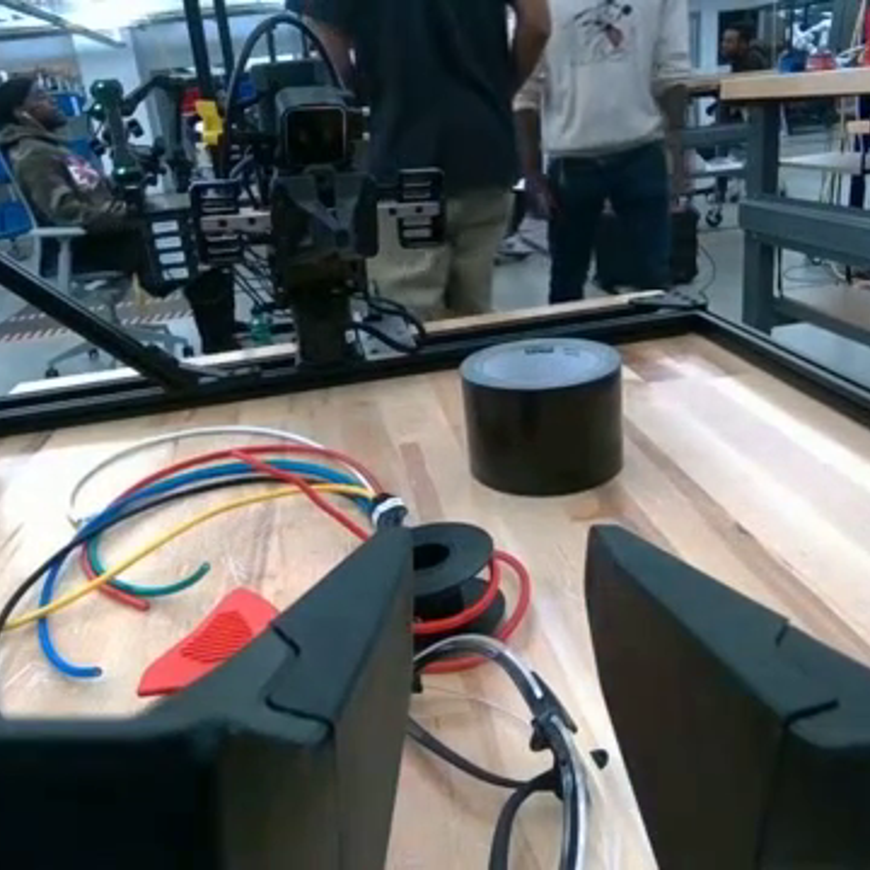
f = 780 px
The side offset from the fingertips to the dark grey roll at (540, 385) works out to 6.0 centimeters to the right.
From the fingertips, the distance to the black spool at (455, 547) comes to 27.6 centimeters.
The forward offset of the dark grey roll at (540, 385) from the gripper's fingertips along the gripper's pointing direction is 35.8 centimeters.
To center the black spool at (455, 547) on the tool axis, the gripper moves 0.5 centimeters to the right and 13.3 centimeters down.
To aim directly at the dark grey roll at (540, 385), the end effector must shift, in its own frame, down.
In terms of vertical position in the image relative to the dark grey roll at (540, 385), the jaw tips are further down.
